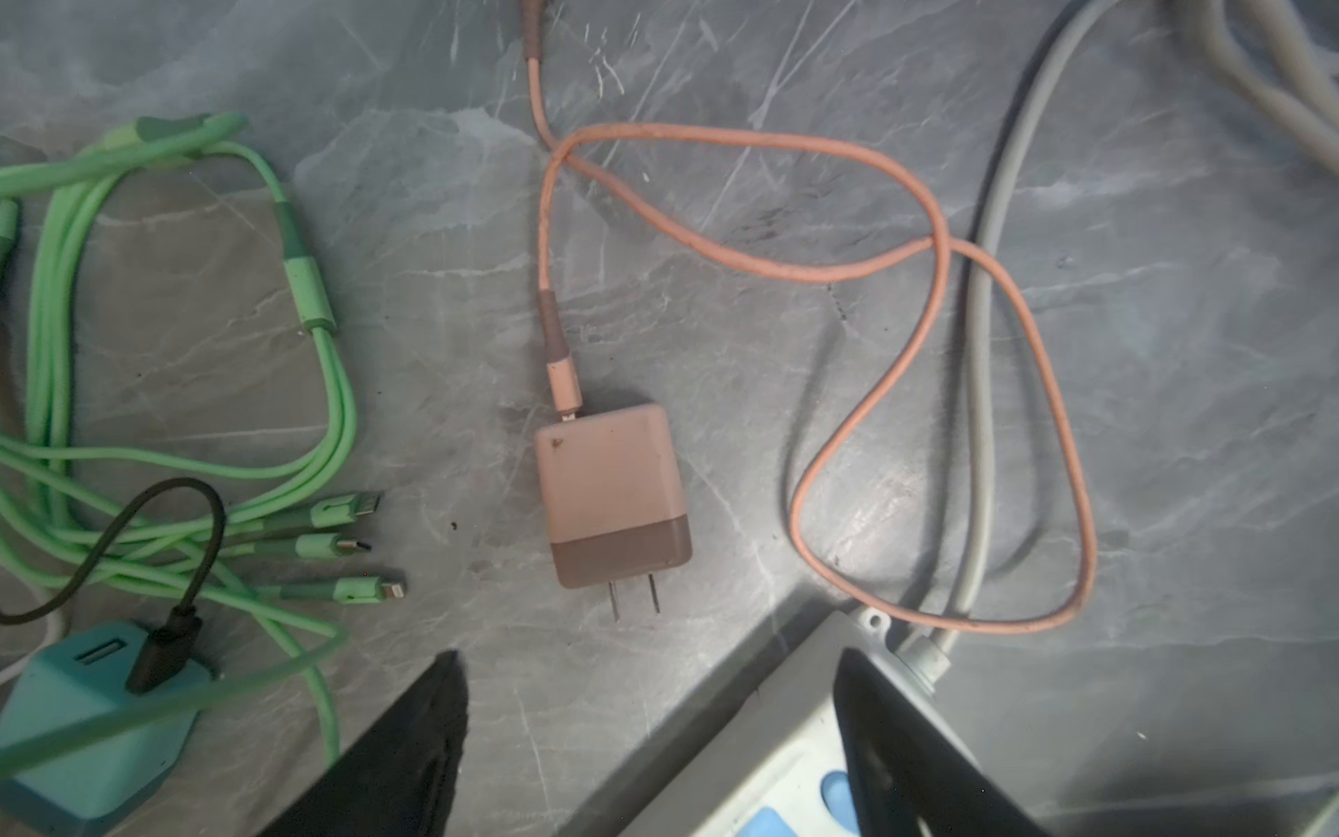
how wide would u say the adapter located at [611, 486] is
(in mm) No need to be exact. Answer in JSON. -> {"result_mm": 40}
Please report the distance between the lens and the teal charger. (in mm) No need to be exact. Answer in JSON. -> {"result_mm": 141}
